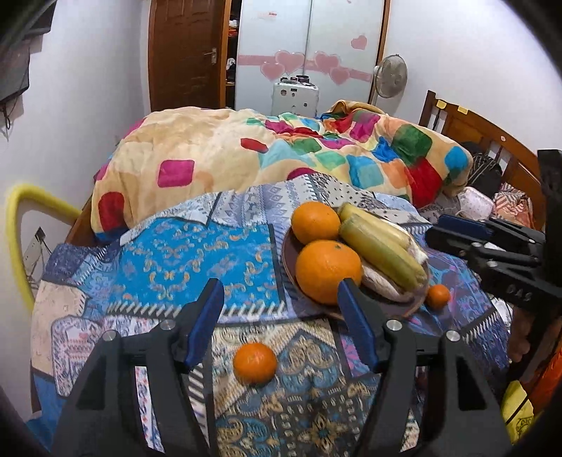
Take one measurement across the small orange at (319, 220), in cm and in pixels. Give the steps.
Actual span: about 5.9 cm
Opposite edges: (291, 225), (338, 217)
Apparent span = sqrt((338 - 291)^2 + (225 - 217)^2) = 48 px
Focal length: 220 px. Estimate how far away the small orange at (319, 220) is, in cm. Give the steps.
Depth = focal length * actual span / apparent span = 220 * 5.9 / 48 = 27.0 cm
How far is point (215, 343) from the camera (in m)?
0.18
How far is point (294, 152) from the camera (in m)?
0.55
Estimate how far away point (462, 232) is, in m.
0.15
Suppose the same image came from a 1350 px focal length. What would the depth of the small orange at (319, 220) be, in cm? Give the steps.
Depth = focal length * actual span / apparent span = 1350 * 5.9 / 48 = 165.9 cm
